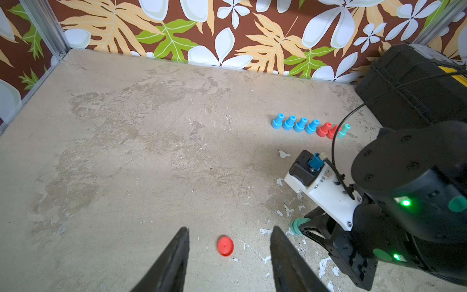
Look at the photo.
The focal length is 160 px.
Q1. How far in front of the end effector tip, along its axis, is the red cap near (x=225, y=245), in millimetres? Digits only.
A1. 108

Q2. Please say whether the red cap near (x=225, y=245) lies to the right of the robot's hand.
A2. No

